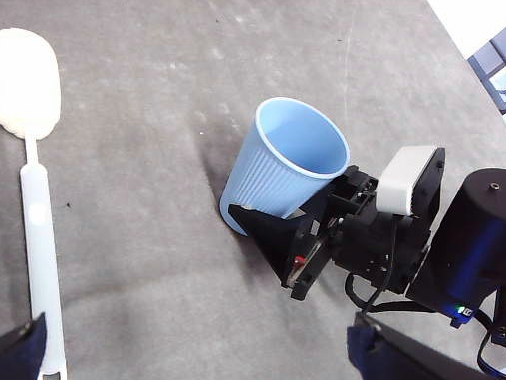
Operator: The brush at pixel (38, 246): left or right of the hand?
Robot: Left
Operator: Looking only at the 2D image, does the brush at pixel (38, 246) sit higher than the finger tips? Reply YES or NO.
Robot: YES
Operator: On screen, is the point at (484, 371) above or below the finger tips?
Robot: Below
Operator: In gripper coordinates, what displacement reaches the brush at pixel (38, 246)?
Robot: Left 112 mm, then down 44 mm, then forward 178 mm
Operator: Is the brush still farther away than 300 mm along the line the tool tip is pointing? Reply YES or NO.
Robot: NO
